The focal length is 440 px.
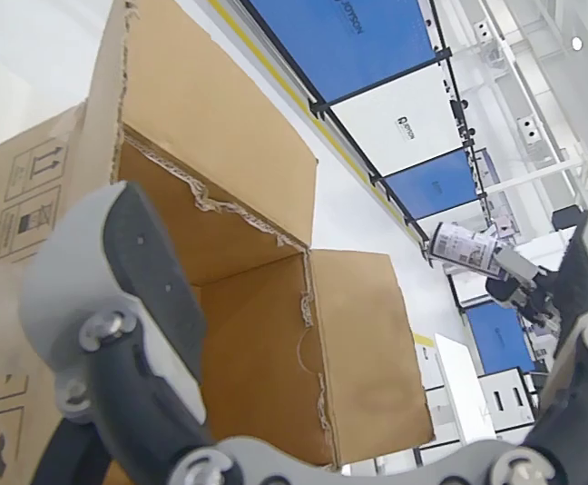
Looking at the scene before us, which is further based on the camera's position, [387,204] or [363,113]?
[387,204]

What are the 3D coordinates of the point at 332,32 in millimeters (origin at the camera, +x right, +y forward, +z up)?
(233, 2628, 1333)

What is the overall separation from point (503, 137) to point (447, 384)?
19.243 feet

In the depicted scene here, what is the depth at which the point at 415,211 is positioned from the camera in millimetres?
4925

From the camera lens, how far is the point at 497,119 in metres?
6.349

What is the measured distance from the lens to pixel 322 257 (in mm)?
547

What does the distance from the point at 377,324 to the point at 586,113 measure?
7221mm

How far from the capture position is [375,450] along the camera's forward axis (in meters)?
0.484

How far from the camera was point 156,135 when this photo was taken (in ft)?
1.085

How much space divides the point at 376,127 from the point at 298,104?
84.0 cm

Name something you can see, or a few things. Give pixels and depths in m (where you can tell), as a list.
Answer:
- held can [461,250]
- box [211,276]: 0.567 m

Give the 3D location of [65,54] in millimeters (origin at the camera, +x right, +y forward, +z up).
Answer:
(-678, 1320, 556)

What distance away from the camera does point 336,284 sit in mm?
547

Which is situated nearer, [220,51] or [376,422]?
[220,51]

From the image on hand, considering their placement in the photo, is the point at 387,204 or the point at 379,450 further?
the point at 387,204

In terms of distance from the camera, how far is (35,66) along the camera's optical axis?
1213mm

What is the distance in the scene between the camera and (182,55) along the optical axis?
35.8 cm

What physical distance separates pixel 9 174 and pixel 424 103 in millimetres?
3440
